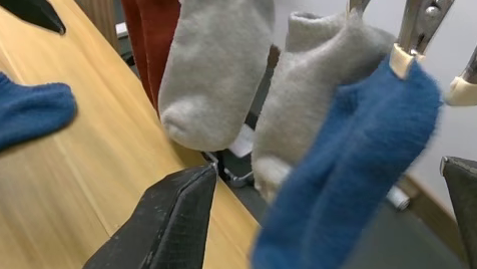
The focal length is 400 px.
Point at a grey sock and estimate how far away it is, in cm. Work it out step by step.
Position in the image: (215, 66)
Opposite edges: (176, 33), (269, 49)
Size in pixels = sqrt((269 - 176)**2 + (49 - 33)**2) = 94 px
Actual size ~ 7.0 cm
Depth = focal length * actual size / size in pixels = 400 * 7.0 / 94 = 29.8 cm
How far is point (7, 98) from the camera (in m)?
0.382
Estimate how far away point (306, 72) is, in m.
0.262
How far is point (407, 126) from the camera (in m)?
0.186
